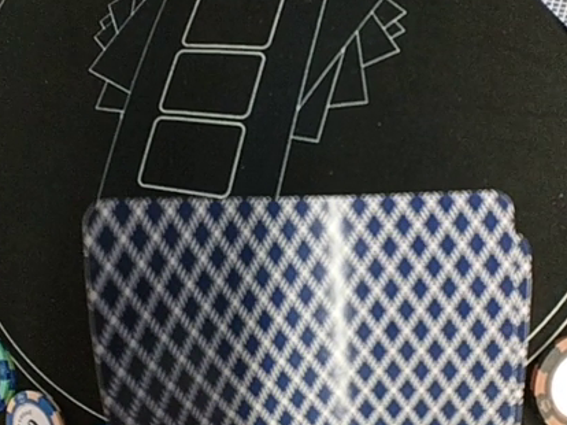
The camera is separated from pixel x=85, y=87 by 22.3cm.
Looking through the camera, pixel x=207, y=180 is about 19.3cm away.
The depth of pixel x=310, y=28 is 19.9cm.
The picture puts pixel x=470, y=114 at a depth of 17.3cm.
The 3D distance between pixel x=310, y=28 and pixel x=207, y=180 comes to 8.2cm.
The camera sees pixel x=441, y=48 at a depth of 18.2cm.
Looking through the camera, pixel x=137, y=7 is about 22.7cm away.
